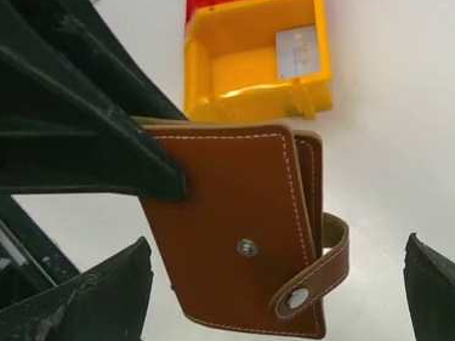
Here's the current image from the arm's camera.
The wallet near 252,254 — left of the gripper or not? (Y/N)
Answer: Y
